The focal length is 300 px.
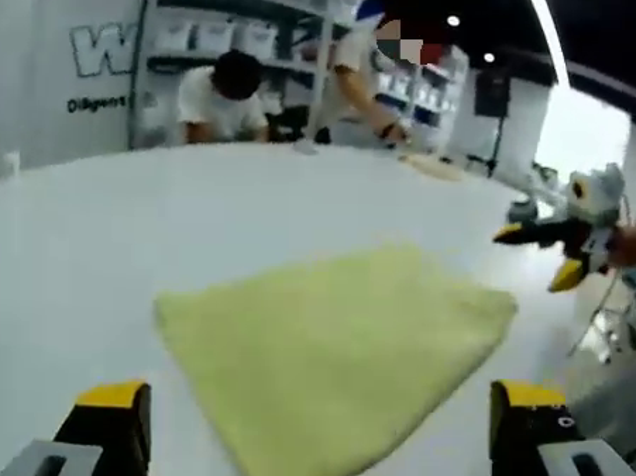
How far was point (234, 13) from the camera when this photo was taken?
219.0 cm

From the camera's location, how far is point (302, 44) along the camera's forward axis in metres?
2.75

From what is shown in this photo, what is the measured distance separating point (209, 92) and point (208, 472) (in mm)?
1348

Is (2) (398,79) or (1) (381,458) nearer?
(1) (381,458)

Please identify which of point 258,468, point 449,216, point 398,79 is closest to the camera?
point 258,468

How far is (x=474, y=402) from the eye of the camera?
21.7cm

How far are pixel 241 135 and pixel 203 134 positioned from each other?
7.38 inches

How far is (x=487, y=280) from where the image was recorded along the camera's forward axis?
43.6 centimetres

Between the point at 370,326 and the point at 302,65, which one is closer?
the point at 370,326

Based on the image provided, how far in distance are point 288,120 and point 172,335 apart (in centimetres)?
268.0

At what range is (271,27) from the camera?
2.50 meters

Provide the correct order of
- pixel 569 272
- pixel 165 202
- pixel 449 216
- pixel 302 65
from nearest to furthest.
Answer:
pixel 569 272 < pixel 165 202 < pixel 449 216 < pixel 302 65

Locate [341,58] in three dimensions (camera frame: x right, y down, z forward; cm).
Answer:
(13.0, -96.6, 140.1)

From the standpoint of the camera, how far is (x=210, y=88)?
1145 mm

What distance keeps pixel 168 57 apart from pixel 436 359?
229.0 centimetres

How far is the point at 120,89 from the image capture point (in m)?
1.91

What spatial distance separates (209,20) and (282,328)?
2.93m

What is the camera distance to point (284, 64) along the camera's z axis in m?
2.13

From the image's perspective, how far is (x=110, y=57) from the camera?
1713mm

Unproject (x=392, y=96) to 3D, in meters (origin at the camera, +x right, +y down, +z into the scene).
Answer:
(0.905, -1.730, 3.288)

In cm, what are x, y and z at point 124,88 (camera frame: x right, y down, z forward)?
(-162.6, -131.1, 193.2)

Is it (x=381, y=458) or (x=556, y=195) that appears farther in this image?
(x=556, y=195)

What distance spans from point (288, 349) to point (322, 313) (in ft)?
0.21
